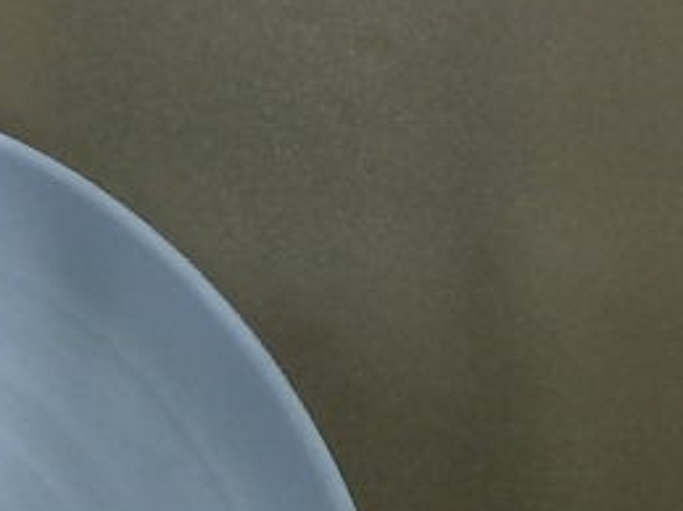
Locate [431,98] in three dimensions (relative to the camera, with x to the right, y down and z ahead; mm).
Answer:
(16, -29, 228)

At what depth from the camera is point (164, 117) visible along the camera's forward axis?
0.227 metres

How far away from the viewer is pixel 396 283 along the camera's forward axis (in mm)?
217

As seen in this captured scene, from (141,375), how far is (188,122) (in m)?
0.054

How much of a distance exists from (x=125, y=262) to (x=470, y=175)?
6.8 centimetres

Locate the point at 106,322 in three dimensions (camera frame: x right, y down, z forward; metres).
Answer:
(-0.038, 0.011, 0.197)

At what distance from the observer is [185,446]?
0.634 ft

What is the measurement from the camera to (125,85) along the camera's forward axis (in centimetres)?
22.9

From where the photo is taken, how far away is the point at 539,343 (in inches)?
8.43

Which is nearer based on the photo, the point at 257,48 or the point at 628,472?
the point at 628,472

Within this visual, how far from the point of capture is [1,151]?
0.193m

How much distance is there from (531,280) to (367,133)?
40mm

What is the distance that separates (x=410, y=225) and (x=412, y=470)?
4.4 centimetres

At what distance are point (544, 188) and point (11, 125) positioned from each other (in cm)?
9.9

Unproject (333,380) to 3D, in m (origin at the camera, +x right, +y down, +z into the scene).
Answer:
(-0.001, 0.022, 0.212)

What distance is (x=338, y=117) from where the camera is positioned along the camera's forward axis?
0.745 feet

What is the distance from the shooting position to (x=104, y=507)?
0.198 meters

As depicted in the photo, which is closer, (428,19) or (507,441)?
(507,441)

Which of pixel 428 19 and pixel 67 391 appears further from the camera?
pixel 428 19

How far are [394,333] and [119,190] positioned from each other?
5.7cm

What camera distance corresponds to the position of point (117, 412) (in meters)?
0.198
